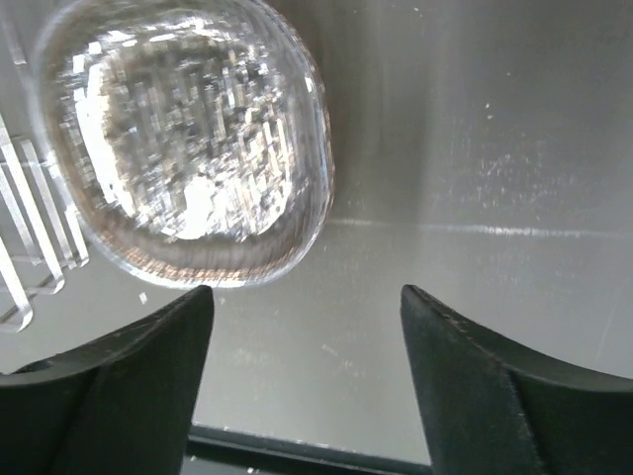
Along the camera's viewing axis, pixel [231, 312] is 260 mm out.
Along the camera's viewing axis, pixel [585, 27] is 158 mm out.
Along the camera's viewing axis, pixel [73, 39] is 171 mm out.
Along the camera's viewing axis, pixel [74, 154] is 201 mm out.
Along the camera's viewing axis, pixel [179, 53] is 174 mm out.
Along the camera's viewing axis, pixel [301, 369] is 266 mm out.
